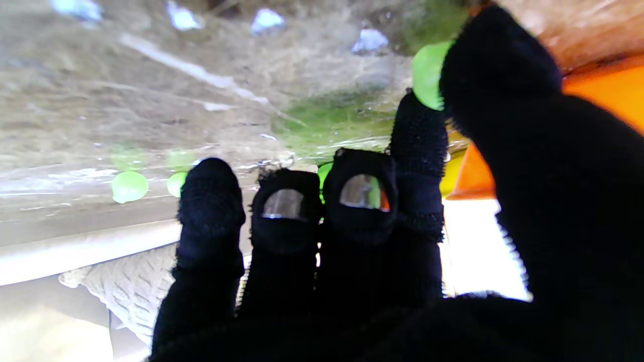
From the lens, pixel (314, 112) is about 12.1 cm away.
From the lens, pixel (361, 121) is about 14.2 cm away.
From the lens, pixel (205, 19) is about 5.8 cm away.
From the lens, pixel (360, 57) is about 8.0 cm away.
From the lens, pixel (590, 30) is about 8.4 cm away.
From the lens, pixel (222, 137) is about 13.9 cm away.
